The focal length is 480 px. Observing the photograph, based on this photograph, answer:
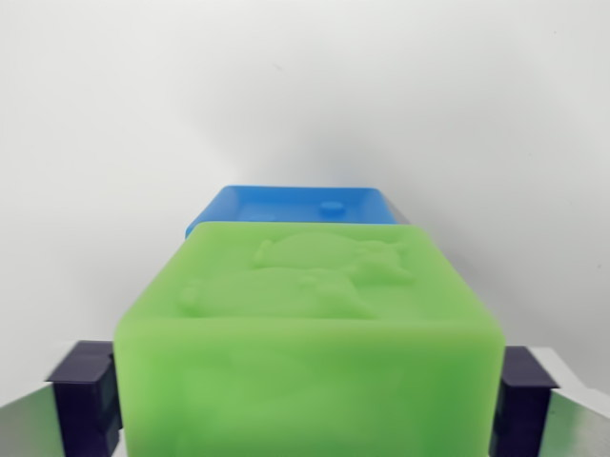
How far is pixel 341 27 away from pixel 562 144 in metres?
0.084

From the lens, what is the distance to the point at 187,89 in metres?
0.160

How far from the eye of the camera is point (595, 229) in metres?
0.173

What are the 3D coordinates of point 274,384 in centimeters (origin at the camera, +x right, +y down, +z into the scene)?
(-0.6, 2.3, 7.1)

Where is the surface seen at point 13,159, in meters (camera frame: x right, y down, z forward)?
(-0.102, -0.024, 0.165)

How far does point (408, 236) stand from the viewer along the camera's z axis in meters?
0.106

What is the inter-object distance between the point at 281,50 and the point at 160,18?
39mm

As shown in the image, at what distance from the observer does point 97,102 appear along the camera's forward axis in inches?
6.32

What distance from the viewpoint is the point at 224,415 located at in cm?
7.3

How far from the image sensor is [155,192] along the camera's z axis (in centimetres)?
16.9

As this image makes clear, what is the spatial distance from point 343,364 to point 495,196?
0.120 m

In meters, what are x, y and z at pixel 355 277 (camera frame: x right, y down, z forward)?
(0.008, 0.009, 0.087)

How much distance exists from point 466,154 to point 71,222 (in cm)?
14.0

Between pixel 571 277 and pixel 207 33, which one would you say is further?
pixel 571 277

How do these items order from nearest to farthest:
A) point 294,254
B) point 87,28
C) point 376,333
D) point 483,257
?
point 376,333 → point 294,254 → point 87,28 → point 483,257

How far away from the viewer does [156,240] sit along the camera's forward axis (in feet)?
0.570

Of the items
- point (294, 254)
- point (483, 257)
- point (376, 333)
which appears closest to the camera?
point (376, 333)

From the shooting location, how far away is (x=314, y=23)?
0.154 meters

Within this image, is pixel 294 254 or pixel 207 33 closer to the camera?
pixel 294 254

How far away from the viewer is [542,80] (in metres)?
0.159

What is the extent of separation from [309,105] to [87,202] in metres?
0.084

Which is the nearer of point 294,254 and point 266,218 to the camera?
point 294,254

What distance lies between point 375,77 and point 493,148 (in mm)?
47
